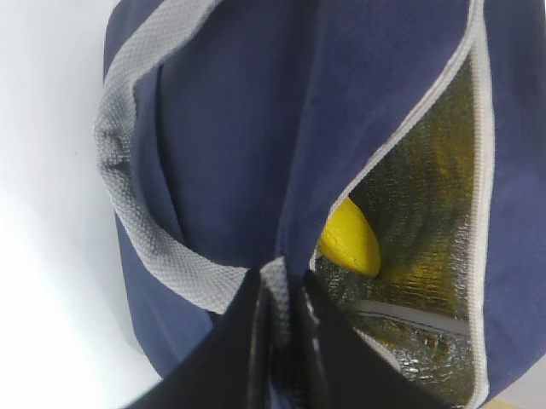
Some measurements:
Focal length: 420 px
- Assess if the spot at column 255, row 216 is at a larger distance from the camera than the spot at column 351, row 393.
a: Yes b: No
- a
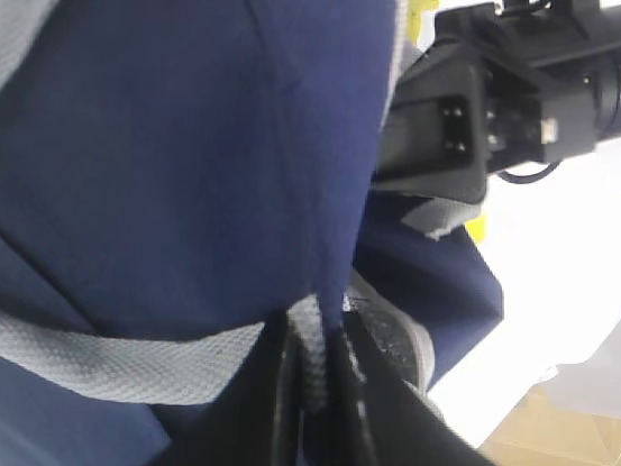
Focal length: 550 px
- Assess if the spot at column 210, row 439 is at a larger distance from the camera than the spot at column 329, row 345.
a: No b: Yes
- a
